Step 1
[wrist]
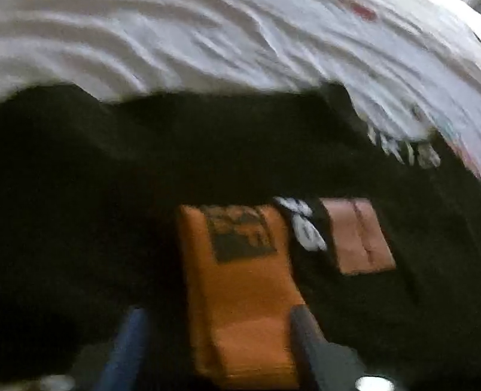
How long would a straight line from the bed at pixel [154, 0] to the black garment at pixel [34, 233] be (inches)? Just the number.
9.9
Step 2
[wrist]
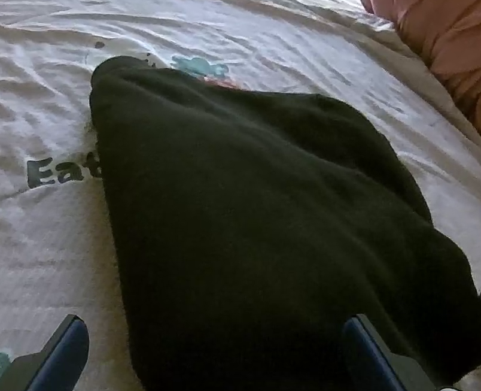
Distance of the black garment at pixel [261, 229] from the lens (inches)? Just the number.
6.1
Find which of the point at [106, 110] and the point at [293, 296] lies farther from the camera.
point at [106, 110]
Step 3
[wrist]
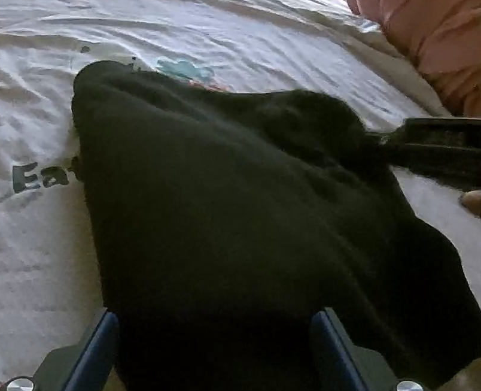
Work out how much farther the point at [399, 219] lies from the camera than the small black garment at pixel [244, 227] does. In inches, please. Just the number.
1.7
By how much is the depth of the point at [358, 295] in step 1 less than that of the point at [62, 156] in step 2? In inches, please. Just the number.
1.6
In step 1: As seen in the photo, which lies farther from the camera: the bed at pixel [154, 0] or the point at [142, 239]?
bed at pixel [154, 0]
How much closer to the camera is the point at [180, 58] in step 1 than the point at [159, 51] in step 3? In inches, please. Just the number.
3.9
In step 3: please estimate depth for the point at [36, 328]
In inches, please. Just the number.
5.8
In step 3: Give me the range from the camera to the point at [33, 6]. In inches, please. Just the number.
13.8
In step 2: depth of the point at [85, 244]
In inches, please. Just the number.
7.4
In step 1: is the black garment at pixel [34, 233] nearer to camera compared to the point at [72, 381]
No.
